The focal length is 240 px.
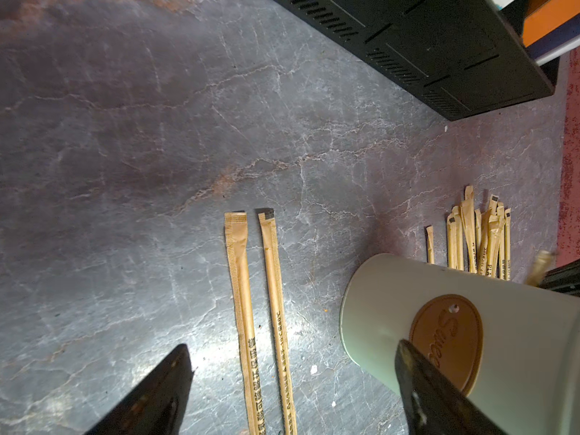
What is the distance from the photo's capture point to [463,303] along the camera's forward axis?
5.90 inches

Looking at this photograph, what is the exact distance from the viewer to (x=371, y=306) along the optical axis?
0.20 meters

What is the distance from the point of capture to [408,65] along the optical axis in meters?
0.21

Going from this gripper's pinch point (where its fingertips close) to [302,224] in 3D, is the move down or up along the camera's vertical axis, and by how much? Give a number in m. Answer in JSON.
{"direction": "up", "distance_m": 0.045}

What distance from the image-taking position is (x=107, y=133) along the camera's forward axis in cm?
13.0

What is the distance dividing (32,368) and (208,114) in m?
0.15

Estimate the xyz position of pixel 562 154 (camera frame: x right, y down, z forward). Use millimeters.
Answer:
(580, -126, 511)

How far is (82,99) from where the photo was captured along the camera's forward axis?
0.12 m

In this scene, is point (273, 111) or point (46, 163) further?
point (273, 111)

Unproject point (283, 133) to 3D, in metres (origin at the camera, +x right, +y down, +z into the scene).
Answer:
(-0.005, -0.058, 0.181)

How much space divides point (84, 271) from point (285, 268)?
0.12m

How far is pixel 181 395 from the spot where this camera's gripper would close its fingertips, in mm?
41

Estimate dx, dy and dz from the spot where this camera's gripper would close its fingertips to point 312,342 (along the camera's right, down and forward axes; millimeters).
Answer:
(18, 48, 109)

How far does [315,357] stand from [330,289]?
0.179ft

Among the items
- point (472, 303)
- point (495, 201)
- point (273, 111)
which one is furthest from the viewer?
point (495, 201)

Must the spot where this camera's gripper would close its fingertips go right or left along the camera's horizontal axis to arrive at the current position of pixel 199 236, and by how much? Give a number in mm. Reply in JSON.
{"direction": "left", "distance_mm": 59}

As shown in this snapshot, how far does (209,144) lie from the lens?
6.11 inches

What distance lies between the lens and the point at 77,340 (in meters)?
0.13

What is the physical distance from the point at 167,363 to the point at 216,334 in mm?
87

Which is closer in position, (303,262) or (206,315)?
(206,315)

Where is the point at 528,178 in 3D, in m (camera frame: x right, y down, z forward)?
(0.422, -0.064, 0.426)

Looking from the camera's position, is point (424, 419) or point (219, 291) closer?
point (424, 419)

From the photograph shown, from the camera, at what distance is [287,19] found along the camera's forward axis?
0.18 metres

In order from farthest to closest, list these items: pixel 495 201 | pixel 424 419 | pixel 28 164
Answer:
pixel 495 201
pixel 28 164
pixel 424 419

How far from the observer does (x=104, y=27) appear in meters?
0.13

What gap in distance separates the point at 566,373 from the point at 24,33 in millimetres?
283

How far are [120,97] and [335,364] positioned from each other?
241 mm
